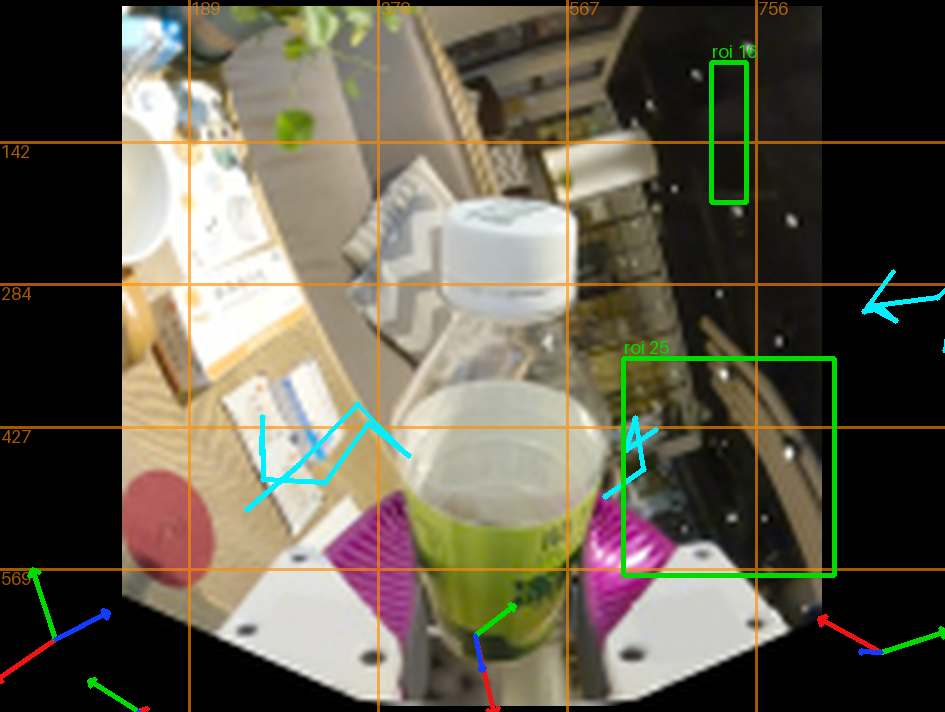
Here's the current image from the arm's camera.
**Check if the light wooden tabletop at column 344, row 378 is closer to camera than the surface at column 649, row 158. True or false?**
True.

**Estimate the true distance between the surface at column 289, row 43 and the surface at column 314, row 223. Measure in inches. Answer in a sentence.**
From the surface at column 289, row 43 to the surface at column 314, row 223 it is 24.7 inches.

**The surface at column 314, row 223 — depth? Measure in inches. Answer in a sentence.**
Seen from the camera, the surface at column 314, row 223 lies at a depth of 37.2 inches.

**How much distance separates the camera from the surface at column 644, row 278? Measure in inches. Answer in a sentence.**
In camera coordinates, the surface at column 644, row 278 has a depth of 224.0 inches.

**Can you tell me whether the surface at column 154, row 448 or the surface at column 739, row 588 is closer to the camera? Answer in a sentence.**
Between the surface at column 154, row 448 and the surface at column 739, row 588, the one closer to the camera is the surface at column 739, row 588.

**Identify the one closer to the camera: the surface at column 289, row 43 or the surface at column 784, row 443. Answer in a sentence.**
In this photo, of the surface at column 289, row 43 and the surface at column 784, row 443, the one closer to the camera is the surface at column 289, row 43.

